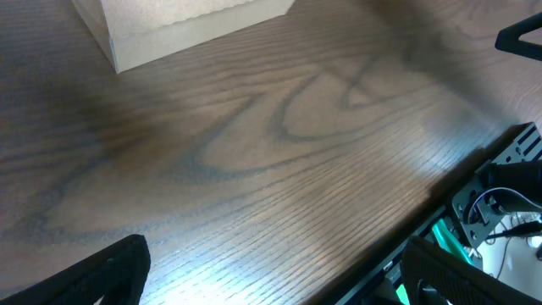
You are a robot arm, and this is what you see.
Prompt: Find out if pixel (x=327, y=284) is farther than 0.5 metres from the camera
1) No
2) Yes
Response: 1)

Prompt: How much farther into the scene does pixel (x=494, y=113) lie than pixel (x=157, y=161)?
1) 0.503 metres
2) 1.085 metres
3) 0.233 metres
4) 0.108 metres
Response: 3)

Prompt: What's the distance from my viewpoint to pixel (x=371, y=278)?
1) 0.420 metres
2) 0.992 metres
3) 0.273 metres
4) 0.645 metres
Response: 3)

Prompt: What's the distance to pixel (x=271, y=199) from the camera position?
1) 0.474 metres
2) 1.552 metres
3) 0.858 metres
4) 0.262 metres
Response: 4)

